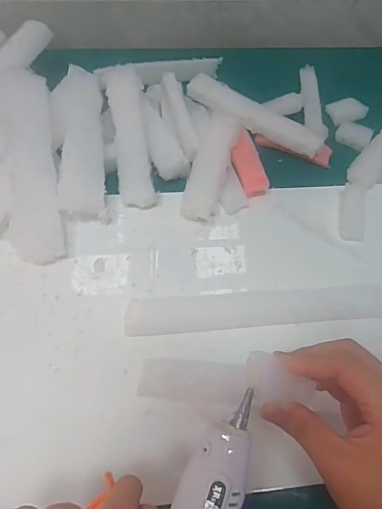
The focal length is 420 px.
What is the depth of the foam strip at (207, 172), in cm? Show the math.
Edge pixels: (227, 115), (193, 220)
True size ≈ 11.9 cm
Size in pixels = √((227 − 193)² + (220 − 115)²) = 110 px
Depth = focal length × true size / size in pixels = 420 × 11.9 / 110 = 45.4 cm
